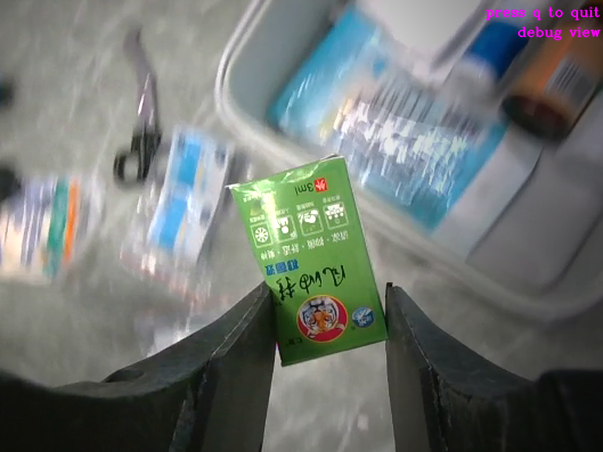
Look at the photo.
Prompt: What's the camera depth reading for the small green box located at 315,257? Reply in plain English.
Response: I'd estimate 0.132 m.

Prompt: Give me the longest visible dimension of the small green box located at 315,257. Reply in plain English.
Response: Around 0.056 m long.

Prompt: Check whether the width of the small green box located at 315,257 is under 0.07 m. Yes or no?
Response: Yes.

